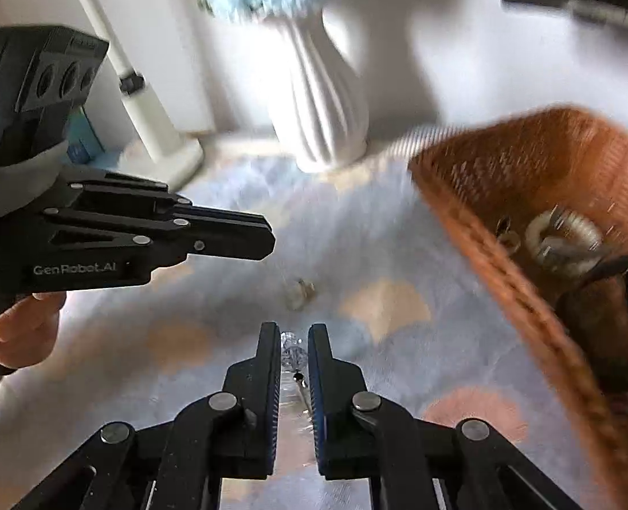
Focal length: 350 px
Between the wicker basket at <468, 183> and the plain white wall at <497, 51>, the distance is 16.4 centimeters.
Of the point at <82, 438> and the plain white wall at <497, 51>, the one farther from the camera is the plain white wall at <497, 51>.
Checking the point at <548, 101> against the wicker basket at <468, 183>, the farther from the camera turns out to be the point at <548, 101>.
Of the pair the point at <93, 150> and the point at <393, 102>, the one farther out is the point at <93, 150>.
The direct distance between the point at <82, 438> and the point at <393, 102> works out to 43.0 centimeters.
